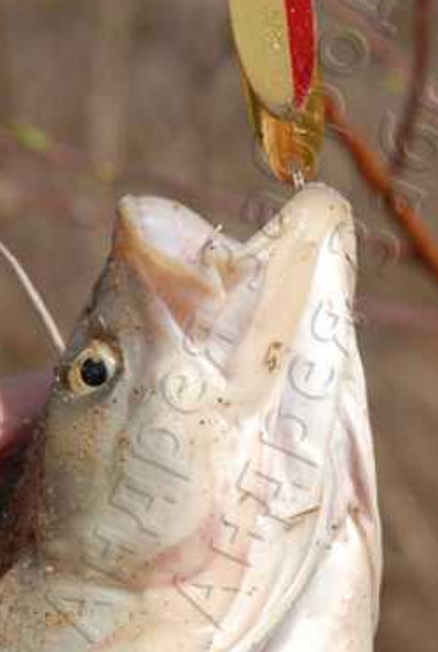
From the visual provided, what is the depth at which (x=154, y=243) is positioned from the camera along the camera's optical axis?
155 centimetres

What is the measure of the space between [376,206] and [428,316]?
29 cm

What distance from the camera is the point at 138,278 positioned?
1.55 meters

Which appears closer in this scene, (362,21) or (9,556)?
(9,556)

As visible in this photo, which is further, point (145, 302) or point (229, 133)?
point (229, 133)

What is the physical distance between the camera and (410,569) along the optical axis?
454 centimetres

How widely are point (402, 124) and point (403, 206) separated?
4.2 inches

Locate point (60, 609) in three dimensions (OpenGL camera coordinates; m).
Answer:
(-0.14, -0.24, -1.54)

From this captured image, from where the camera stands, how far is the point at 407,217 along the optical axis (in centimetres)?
233

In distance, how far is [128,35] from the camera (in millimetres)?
6057

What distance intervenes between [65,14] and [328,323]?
530 centimetres

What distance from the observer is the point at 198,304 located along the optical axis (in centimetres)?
155

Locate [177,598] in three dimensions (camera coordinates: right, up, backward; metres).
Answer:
(-0.04, -0.23, -1.51)

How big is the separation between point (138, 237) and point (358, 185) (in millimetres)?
3595

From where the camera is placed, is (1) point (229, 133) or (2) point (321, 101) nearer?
(2) point (321, 101)

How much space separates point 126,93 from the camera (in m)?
5.95

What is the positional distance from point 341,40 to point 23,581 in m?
1.30

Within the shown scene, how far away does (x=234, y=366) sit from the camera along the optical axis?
1537mm

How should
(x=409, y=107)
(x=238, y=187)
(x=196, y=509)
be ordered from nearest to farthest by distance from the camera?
(x=196, y=509) → (x=409, y=107) → (x=238, y=187)

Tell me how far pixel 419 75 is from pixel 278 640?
0.96 m

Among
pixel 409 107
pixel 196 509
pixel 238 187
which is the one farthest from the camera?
pixel 238 187

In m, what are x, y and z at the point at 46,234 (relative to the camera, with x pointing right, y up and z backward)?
(-0.55, 0.29, -5.73)

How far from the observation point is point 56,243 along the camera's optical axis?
18.7 ft
